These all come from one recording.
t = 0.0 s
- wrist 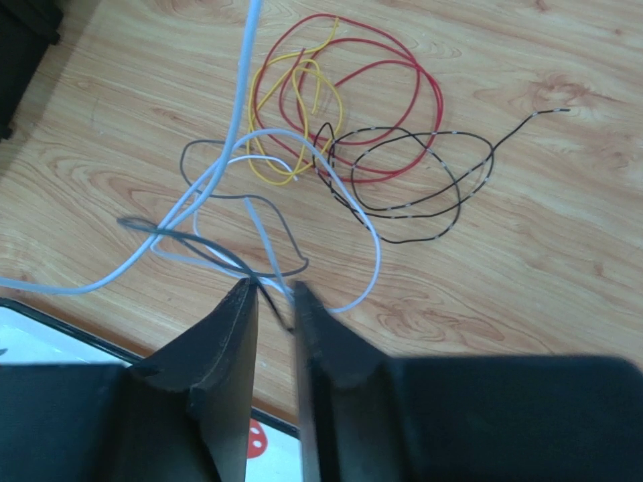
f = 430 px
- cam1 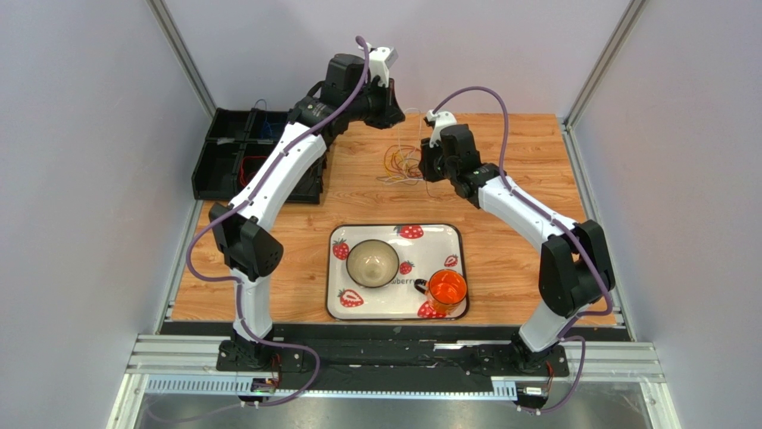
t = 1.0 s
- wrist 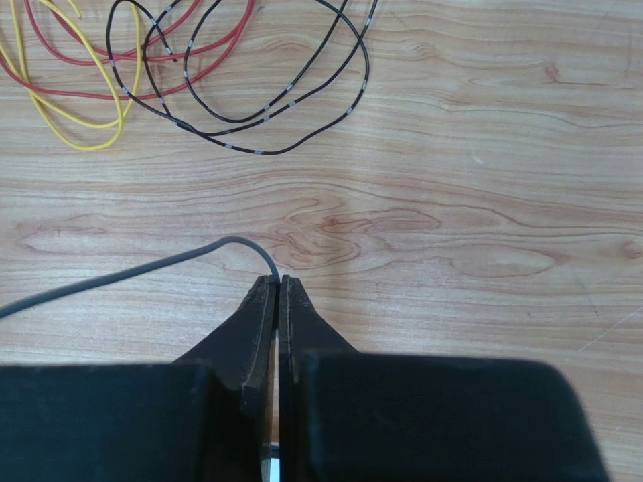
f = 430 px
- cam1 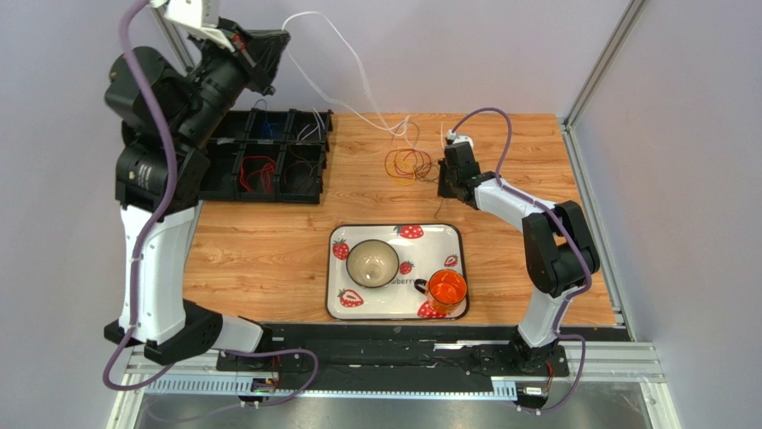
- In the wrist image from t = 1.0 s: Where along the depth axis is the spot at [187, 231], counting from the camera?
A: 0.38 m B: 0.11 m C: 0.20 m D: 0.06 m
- C
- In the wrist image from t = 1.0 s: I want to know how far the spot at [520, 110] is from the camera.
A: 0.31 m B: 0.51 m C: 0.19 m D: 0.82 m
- C
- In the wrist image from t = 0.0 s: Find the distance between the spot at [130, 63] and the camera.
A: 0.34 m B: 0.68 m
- A
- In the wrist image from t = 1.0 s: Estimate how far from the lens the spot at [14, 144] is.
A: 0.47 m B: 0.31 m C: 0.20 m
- C
